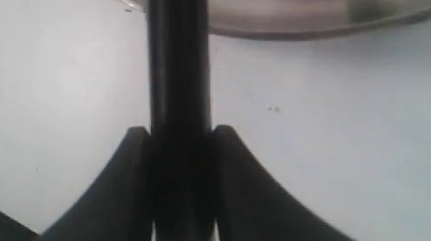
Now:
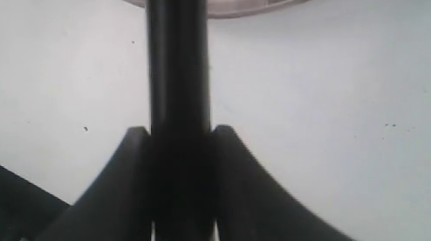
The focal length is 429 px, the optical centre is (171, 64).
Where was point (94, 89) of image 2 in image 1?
[114, 128]
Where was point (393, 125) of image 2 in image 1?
out of view
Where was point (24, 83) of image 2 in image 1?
[27, 119]
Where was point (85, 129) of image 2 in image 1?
hidden
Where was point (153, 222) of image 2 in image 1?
on the gripper
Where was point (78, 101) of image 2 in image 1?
[94, 143]
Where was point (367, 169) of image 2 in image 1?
out of view
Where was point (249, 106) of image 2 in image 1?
[334, 156]
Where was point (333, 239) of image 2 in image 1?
on the gripper
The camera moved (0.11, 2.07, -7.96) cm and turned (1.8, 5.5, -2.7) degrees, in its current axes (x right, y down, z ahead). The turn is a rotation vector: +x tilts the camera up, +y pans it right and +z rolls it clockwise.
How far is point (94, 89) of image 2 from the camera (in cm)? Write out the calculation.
Same point in image 1: (114, 128)
Lens distortion: small
Corrected for the turn = (114, 128) rotated by (-1.8, -5.5, 2.7) degrees = (68, 139)
Disparity in y = 139 - 89 = 50 px
Pixels from centre = 139 - 64 = 75 px
Depth = (focal length * move down - pixels from centre * move ahead) / disparity = (429 * 2.07 - 75 * (-7.96)) / 50 = (888.03 - (-597)) / 50 = 1485.03 / 50 = 29.7 cm
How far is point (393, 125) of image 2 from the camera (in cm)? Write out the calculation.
Same point in image 1: out of view, so can't triangulate
Depth: about 24.1 cm
